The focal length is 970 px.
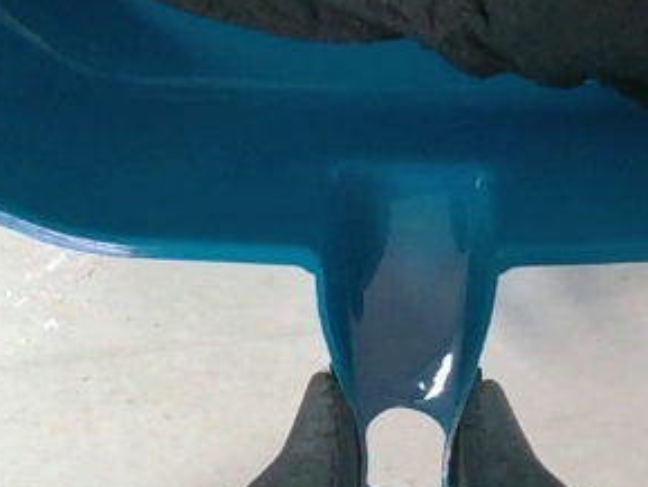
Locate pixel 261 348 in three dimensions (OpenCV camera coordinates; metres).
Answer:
(-0.012, 0.021, 0.190)

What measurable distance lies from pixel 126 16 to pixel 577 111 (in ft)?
0.181

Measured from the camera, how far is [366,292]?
0.396 ft

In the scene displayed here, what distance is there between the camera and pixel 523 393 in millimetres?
195

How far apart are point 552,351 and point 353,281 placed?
0.077 m

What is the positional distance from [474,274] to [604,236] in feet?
0.059

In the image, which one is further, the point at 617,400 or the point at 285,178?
the point at 617,400

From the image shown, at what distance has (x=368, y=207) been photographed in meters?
0.115

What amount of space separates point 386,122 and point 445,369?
0.107 ft

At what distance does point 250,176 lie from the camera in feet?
0.368

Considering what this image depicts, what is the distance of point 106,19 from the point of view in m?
0.119

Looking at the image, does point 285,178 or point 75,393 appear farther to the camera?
point 75,393

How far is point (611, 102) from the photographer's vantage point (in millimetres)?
114

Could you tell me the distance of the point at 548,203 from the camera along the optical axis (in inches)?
4.18

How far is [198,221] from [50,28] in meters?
0.031

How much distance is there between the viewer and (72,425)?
21.9cm

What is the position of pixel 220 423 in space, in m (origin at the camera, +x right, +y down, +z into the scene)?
(-0.022, 0.039, 0.213)

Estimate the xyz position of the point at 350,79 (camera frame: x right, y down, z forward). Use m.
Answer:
(0.004, -0.020, 0.121)

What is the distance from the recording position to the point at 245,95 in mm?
121

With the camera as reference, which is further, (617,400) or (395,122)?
(617,400)

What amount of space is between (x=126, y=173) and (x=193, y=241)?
0.013m

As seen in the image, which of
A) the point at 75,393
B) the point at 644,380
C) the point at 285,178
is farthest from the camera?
the point at 75,393

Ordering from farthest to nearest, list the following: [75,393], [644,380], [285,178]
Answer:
[75,393] → [644,380] → [285,178]
